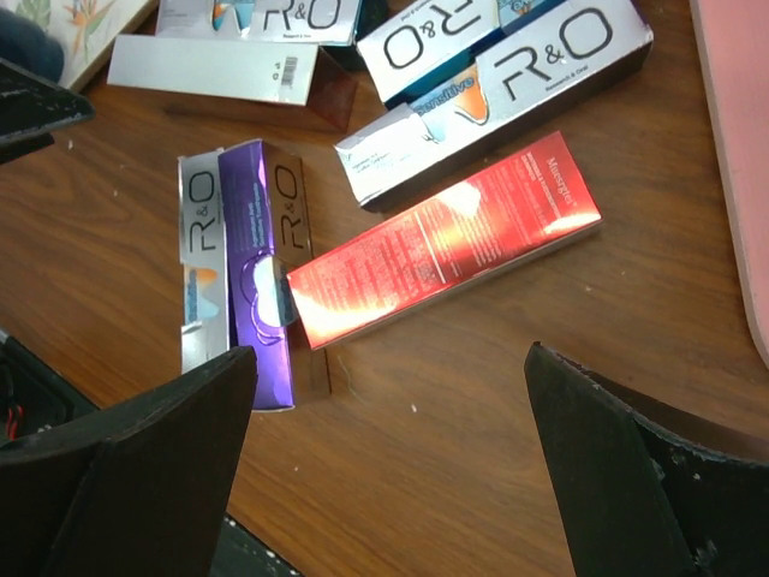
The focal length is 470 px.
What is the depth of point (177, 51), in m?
0.35
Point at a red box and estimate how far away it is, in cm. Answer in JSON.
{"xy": [445, 253], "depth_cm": 28.2}
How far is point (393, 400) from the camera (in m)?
0.34
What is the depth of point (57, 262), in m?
0.48
